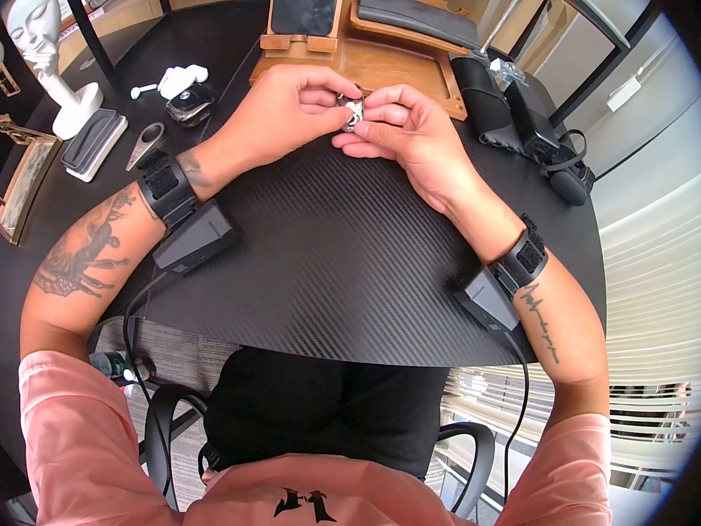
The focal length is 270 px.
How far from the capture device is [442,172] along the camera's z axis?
7.65 inches

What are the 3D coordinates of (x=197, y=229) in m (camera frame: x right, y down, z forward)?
(-0.114, -0.025, 0.177)

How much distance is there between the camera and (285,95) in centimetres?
17.5

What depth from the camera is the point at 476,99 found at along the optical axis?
11.78 inches

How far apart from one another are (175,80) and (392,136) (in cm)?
29.4

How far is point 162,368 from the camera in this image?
799 millimetres

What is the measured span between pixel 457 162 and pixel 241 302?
0.729 feet

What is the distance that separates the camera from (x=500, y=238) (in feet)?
0.66

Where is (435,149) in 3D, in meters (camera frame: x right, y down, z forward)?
(0.069, -0.089, 0.193)

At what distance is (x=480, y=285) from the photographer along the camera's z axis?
20.1 centimetres

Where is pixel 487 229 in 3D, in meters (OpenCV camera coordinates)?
(0.115, -0.027, 0.204)

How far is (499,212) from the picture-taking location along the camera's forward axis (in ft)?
0.64

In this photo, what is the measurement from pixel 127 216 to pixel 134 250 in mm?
31

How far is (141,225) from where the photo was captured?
0.16m

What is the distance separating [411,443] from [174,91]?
65.4 cm

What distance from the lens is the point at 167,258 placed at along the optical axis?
174mm
